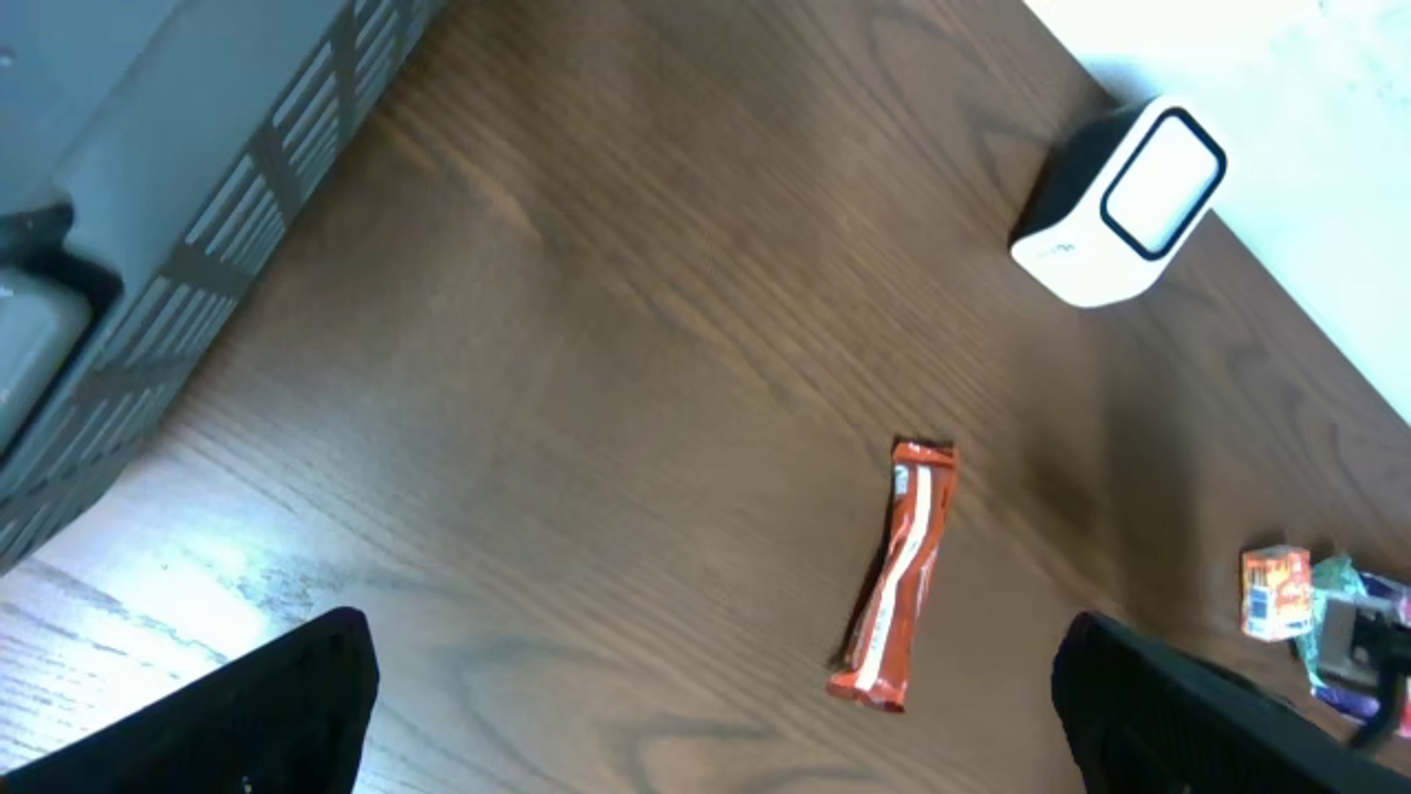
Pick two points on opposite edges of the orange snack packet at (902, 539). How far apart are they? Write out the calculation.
True size ≈ 17.5 cm
Endpoints: (864, 703), (924, 445)
Size in the image = √((924 − 864)² + (703 − 445)²) = 265 px
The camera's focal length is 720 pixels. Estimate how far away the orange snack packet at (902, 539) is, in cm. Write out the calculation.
Distance = focal length × true size / size in the image = 720 × 17.5 / 265 = 47.5 cm
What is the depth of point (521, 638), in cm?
39.6
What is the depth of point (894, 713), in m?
0.49
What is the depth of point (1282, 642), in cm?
66.0
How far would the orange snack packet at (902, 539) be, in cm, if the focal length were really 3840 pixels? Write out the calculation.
Distance = focal length × true size / size in the image = 3840 × 17.5 / 265 = 253.6 cm
